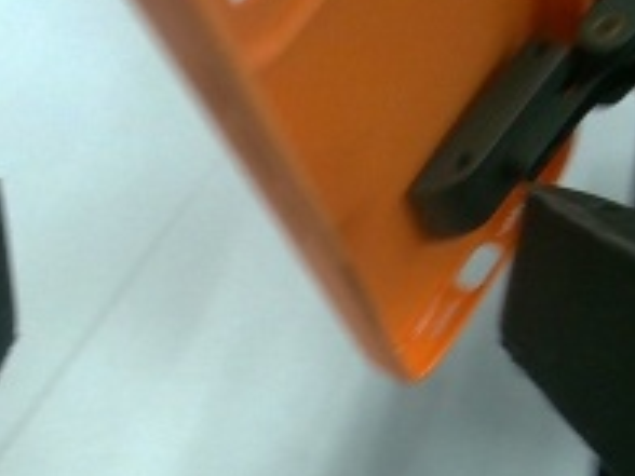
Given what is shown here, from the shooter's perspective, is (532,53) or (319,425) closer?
(532,53)

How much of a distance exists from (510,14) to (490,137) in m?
0.026

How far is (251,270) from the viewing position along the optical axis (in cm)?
29.7

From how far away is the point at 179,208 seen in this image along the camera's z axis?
0.304 meters

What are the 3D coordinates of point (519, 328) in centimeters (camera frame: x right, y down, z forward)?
(3.1, 1.4, 11.4)

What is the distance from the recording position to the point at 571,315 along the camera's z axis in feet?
0.332

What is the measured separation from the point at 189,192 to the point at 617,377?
9.45 inches

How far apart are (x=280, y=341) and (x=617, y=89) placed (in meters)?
0.165

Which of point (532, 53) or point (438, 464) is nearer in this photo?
point (532, 53)

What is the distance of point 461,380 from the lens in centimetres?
30.1

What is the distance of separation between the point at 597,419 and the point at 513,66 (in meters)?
0.079

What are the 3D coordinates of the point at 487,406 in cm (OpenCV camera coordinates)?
(6.9, 7.0, 29.9)

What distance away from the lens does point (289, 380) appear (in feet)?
0.892

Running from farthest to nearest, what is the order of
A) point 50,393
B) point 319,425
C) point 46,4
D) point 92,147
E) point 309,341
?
point 46,4
point 92,147
point 309,341
point 319,425
point 50,393

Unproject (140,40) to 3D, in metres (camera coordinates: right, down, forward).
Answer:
(-0.092, -0.102, 0.361)

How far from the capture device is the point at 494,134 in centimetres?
14.2

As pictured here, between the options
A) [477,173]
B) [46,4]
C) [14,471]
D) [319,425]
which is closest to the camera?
[477,173]

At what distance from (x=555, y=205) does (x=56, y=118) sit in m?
0.260

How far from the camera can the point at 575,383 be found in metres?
0.101

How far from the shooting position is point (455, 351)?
1.015 feet

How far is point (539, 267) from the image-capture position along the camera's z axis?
10.8cm

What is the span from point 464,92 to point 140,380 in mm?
161
